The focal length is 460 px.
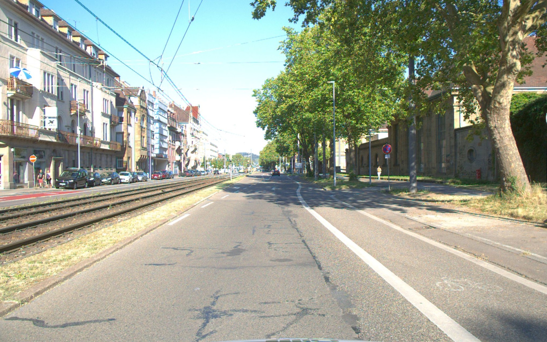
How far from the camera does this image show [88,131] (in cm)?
5992

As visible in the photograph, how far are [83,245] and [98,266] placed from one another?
213 centimetres

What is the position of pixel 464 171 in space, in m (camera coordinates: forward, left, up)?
(41.91, -16.98, -0.32)

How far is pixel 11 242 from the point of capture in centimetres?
1038

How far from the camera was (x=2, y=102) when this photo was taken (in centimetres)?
3950

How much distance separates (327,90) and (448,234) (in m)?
31.9

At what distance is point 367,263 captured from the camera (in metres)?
7.77

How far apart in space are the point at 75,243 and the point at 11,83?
37859mm

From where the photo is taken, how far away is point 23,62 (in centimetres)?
4313

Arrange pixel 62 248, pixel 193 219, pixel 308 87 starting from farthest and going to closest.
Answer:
pixel 308 87 > pixel 193 219 > pixel 62 248

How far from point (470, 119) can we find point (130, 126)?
6536 cm

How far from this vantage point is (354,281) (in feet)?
21.1

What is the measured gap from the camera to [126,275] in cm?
666

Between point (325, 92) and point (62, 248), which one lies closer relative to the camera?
point (62, 248)

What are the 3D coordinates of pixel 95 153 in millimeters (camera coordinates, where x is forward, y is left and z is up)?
(61873, 24615, 1909)

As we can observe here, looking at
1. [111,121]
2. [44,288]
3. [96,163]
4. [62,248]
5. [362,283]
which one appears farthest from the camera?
[111,121]

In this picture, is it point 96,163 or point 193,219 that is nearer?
point 193,219

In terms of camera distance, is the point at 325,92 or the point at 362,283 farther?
the point at 325,92

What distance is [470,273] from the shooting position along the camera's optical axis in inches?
284

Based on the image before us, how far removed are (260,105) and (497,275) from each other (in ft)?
228

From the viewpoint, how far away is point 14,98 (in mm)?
41580

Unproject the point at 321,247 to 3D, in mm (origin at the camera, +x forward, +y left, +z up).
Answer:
(9330, -891, -1531)

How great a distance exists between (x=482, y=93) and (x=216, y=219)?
10422 mm
